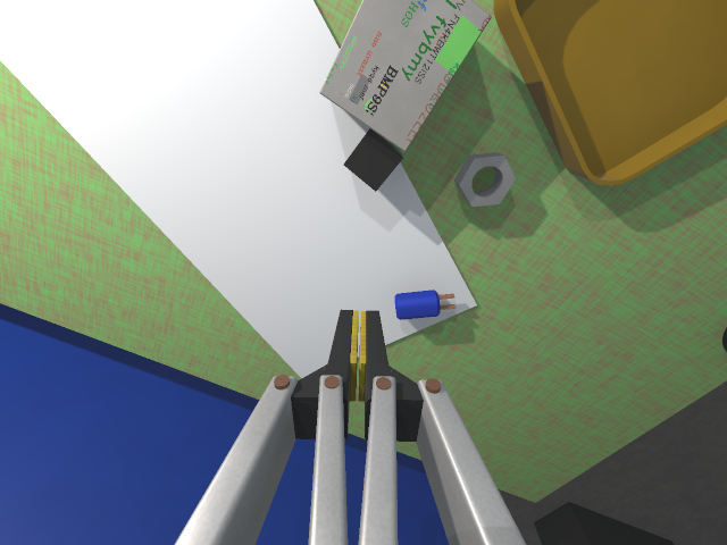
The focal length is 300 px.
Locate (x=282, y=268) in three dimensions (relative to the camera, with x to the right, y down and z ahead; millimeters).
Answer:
(-83, -4, 312)

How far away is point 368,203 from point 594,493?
2.056 meters

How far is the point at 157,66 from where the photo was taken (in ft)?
0.773

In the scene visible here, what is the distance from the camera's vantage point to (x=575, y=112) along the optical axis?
23.4 cm

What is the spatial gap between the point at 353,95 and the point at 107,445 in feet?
1.826

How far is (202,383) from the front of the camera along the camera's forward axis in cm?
56.5

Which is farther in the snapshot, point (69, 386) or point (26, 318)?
point (26, 318)

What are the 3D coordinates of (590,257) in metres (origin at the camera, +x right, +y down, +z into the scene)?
(0.217, -0.015, 0.291)

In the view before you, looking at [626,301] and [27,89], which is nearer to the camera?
[27,89]

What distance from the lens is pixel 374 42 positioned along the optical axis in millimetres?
185

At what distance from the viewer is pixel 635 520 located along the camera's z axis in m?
1.613

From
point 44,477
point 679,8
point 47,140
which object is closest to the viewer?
point 679,8

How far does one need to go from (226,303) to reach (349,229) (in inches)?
6.58

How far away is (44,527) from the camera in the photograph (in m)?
0.347

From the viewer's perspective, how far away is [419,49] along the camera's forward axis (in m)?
0.185

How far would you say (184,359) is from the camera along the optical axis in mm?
384

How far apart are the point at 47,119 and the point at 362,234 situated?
0.946 ft
